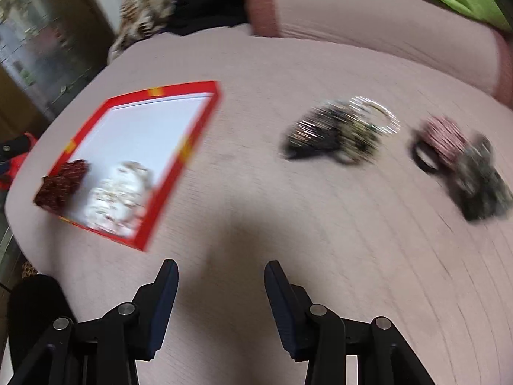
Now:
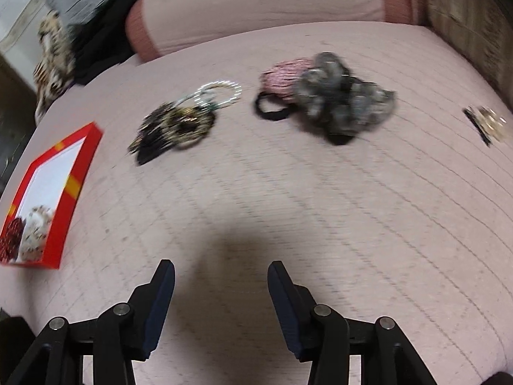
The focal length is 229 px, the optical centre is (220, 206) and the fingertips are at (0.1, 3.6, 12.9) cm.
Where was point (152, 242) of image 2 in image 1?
[312, 266]
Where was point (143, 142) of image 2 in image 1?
[311, 139]
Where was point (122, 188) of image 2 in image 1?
[264, 181]
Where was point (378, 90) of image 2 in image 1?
[507, 188]
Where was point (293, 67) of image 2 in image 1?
[450, 130]
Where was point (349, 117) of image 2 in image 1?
[493, 209]
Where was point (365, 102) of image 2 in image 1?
[501, 198]
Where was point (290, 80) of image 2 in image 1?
[451, 144]
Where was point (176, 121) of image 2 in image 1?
[353, 134]
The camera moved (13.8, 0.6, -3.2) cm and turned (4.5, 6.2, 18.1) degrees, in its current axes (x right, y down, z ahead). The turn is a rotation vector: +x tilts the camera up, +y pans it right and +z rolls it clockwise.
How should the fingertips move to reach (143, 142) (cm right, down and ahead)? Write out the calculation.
Match in image 1: (311, 139)
Lens distortion: too large to triangulate
Depth by eye: about 25.6 cm
Right of the camera: about -9.3 cm
Down from the camera: about -7.6 cm
Offset = (right, down, depth) - fingertips = (-9.3, -7.6, 25.6) - (0.1, 3.6, 12.9) = (-9.4, -11.2, 12.7) cm
Would the fingertips close on that exact spot? no
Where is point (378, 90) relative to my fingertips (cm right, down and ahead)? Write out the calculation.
Match in image 1: (507, 188)
Lens distortion: too large to triangulate
Depth by eye: about 15.7 cm
Right of the camera: about 14.8 cm
Down from the camera: about -10.9 cm
Offset = (right, down, depth) - fingertips = (14.8, -10.9, 15.7) - (0.1, 3.6, 12.9) = (14.7, -14.5, 2.8) cm
Would the fingertips close on that exact spot? no
